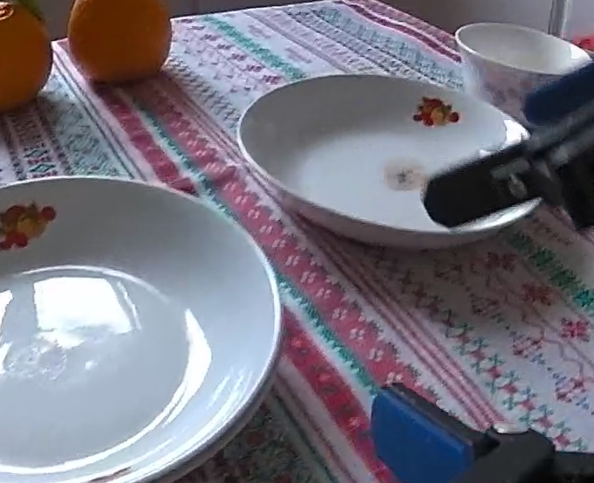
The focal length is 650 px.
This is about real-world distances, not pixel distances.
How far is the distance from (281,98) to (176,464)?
27.6 centimetres

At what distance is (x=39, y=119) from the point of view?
1.422 ft

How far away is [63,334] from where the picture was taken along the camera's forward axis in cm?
25.8

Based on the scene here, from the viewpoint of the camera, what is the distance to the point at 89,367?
247 mm

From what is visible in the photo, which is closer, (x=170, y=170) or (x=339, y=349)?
(x=339, y=349)

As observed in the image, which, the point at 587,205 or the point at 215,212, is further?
the point at 215,212

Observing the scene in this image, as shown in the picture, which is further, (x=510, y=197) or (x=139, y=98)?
(x=139, y=98)

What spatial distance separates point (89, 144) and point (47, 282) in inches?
5.96

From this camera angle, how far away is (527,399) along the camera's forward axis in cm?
25.8

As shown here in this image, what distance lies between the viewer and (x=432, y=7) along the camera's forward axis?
1191 millimetres

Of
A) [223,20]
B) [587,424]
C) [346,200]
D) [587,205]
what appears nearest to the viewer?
[587,205]

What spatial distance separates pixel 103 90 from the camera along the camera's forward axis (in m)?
0.473

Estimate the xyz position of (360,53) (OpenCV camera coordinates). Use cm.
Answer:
(6.1, -16.6, 56.7)

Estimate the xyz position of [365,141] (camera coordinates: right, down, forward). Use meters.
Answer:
(0.045, -0.065, 0.421)

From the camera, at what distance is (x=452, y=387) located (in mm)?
259

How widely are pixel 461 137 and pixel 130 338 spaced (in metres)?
0.259

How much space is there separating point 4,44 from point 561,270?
1.273ft

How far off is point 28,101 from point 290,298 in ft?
0.909

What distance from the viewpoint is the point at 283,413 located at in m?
0.247

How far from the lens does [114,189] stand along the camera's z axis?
29.5 centimetres

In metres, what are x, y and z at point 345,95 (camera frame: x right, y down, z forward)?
(0.034, -0.097, 0.429)

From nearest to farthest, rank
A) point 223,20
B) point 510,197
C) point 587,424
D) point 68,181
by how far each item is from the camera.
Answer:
point 510,197 → point 587,424 → point 68,181 → point 223,20

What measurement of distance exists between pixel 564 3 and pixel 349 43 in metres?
0.552
